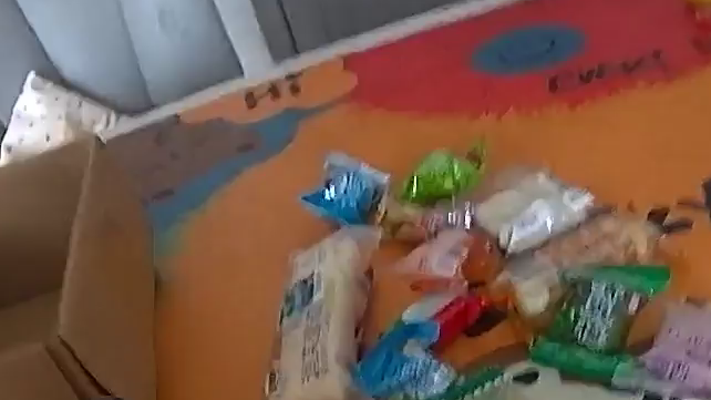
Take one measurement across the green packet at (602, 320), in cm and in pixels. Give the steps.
True size ≈ 3.9 cm
Edges: (594, 351), (619, 266)
Size in the image = √((619 − 594)² + (351 − 266)²) = 89 px
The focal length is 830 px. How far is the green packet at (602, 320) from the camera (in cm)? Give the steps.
Depth = focal length × true size ÷ size in the image = 830 × 3.9 ÷ 89 = 36.4 cm
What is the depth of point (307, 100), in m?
0.683
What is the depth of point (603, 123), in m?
0.537
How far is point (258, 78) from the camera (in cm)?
75.6
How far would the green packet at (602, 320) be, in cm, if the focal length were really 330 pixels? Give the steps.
Depth = focal length × true size ÷ size in the image = 330 × 3.9 ÷ 89 = 14.5 cm
